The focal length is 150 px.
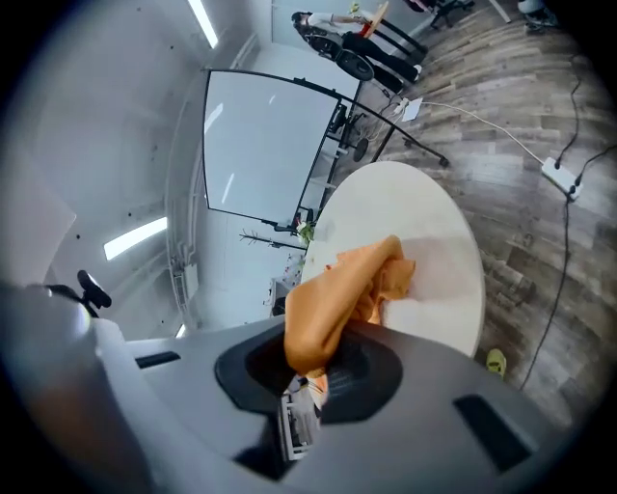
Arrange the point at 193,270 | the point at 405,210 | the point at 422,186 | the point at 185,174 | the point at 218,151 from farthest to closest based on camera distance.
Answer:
the point at 193,270 > the point at 185,174 > the point at 218,151 > the point at 405,210 > the point at 422,186

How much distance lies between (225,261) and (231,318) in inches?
84.89

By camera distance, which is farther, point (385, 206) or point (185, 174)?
point (185, 174)

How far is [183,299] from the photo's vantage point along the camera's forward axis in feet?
9.038

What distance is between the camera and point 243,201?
124.9 centimetres

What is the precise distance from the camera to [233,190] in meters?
1.159

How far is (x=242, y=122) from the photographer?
762 millimetres

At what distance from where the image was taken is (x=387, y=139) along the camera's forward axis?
880 mm

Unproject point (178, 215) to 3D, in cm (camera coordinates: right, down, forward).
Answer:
(-314.5, -65.2, 264.1)

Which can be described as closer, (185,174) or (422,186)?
(422,186)

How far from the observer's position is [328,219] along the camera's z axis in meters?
0.757

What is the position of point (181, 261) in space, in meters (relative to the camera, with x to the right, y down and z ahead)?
(-3.089, 0.430, 2.702)

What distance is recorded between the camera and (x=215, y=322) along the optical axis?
409.4 centimetres

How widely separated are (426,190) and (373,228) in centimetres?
17.4

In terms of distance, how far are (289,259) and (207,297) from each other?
2933 mm

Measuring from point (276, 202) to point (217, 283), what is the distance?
144.65 inches

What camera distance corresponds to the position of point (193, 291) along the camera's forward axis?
3.117 m

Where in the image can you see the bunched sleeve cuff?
[333,290]
